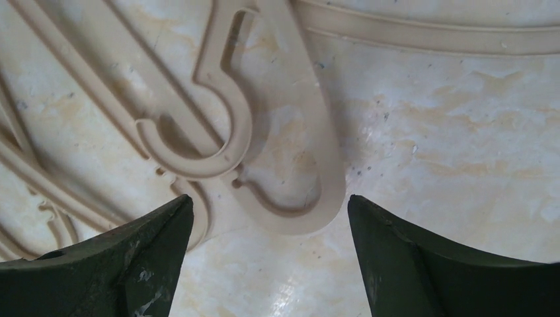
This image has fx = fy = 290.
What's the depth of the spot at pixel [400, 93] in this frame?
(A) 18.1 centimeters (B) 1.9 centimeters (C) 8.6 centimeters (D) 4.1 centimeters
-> A
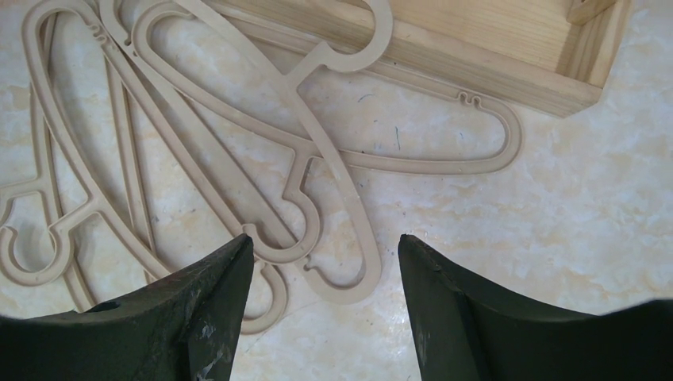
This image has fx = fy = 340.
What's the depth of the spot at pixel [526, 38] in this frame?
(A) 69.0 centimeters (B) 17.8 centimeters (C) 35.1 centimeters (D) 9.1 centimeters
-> C
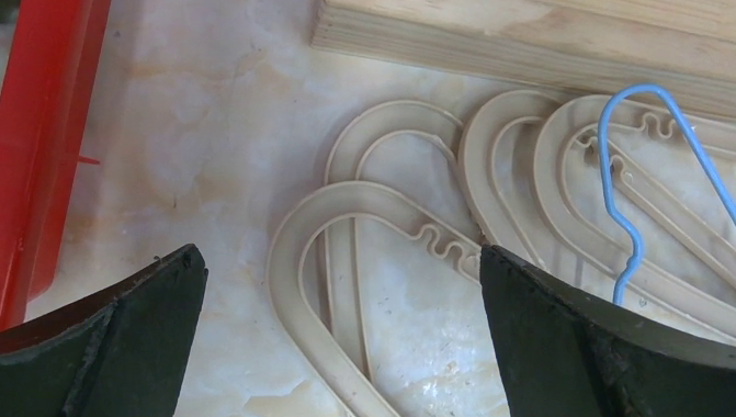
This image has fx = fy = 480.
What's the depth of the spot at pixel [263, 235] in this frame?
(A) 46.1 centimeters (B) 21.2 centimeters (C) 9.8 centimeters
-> B
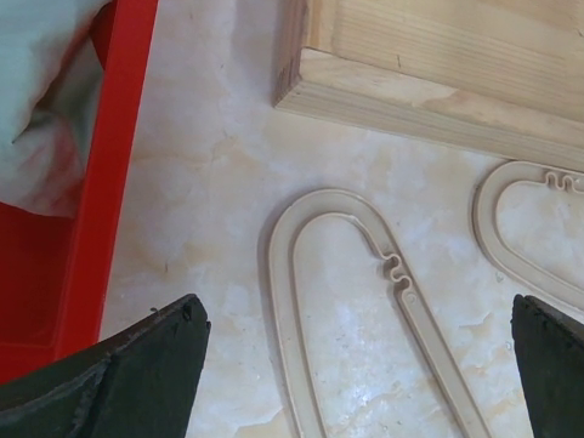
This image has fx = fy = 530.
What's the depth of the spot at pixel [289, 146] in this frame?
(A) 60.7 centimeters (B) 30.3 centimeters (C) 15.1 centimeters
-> B
